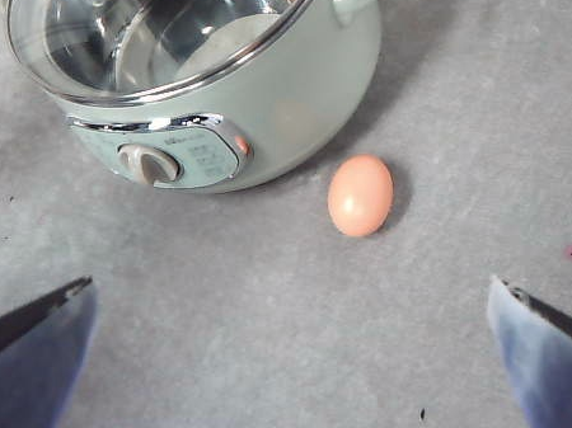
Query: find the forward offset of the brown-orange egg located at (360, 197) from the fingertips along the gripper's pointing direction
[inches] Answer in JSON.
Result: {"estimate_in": 9.0}
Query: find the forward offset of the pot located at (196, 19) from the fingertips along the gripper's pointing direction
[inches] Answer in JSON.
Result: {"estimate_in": 15.6}
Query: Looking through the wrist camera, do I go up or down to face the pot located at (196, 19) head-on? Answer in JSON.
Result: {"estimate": "up"}
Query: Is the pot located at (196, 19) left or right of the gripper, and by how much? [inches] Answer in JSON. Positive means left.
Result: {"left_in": 3.7}
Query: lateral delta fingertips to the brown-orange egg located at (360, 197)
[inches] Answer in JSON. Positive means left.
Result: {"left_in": -1.4}
